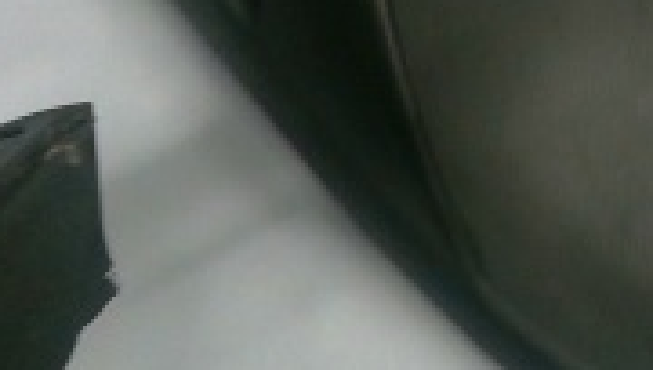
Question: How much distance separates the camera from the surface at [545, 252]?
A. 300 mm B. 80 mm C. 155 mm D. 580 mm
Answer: C

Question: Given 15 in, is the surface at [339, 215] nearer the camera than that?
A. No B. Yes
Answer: B

